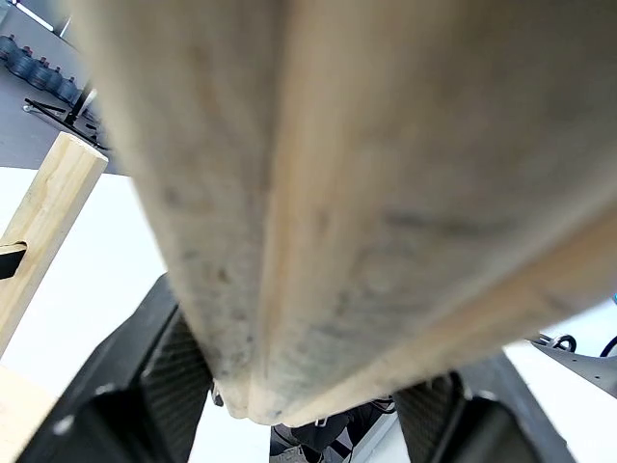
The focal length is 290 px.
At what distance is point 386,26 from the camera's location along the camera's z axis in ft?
0.086

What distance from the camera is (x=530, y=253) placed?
3.8 cm

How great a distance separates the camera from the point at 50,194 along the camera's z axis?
241 millimetres

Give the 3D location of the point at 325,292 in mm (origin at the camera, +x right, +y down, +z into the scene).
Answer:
(3, 7, 44)

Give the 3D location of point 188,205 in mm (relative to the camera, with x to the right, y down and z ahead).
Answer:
(-16, -5, 38)

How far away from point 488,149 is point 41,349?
45.4cm

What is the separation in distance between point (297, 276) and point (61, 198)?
0.288 metres

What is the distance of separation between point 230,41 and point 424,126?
21 millimetres

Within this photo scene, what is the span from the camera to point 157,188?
3.7 centimetres

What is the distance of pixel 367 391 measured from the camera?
6.9cm

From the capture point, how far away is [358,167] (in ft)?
0.106

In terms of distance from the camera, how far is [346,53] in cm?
2.8

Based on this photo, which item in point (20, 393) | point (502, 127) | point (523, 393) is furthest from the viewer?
point (20, 393)

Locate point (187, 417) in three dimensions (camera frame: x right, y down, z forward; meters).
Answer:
(-0.026, 0.037, 0.064)

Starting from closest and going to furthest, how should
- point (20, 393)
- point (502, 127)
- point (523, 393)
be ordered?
1. point (502, 127)
2. point (523, 393)
3. point (20, 393)

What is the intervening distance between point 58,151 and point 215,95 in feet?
0.958

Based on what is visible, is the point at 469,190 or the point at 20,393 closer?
the point at 469,190

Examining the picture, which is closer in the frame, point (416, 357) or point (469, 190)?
point (469, 190)

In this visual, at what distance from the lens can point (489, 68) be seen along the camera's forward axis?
28 millimetres

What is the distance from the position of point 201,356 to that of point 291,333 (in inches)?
1.05

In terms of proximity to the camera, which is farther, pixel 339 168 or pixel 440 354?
pixel 440 354

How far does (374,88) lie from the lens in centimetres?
2.9
